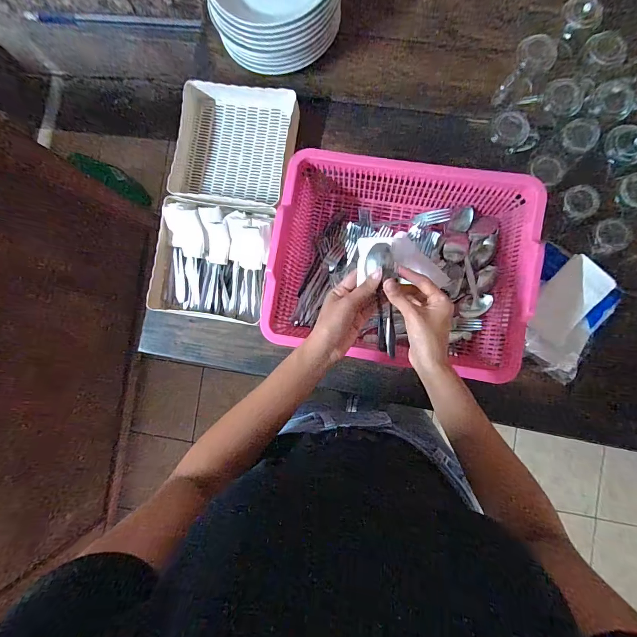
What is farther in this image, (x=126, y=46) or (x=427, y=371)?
(x=126, y=46)

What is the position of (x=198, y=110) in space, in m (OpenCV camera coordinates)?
(-0.234, -0.406, 0.688)

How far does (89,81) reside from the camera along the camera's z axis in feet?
4.958

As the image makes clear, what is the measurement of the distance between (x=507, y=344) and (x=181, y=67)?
1.635 meters

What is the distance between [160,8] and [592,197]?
1503 millimetres

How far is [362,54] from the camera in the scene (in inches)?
27.16

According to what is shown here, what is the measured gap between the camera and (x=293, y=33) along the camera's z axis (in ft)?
2.069

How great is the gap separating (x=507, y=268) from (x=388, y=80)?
0.426 metres

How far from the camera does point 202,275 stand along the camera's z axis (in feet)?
2.159

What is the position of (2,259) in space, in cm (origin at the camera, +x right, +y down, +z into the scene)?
(-69.0, -13.0, 77.2)

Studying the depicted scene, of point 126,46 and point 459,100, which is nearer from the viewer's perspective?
point 459,100

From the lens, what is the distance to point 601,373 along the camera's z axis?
0.596 m

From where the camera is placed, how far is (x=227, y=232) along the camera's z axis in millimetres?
627

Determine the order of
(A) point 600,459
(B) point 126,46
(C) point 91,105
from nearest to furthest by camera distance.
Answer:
(A) point 600,459 < (B) point 126,46 < (C) point 91,105

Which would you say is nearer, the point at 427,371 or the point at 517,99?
the point at 427,371

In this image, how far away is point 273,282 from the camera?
54.3 centimetres

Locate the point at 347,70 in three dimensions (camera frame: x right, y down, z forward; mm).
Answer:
(57, -483, 686)

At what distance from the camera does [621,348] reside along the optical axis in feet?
1.895

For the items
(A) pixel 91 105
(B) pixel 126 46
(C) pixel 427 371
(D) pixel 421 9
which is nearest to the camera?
(C) pixel 427 371

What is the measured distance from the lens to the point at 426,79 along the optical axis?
2.160ft

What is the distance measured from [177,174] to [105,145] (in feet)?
3.874

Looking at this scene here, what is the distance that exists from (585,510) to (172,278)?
149.1 centimetres

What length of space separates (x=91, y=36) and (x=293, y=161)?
1433 millimetres
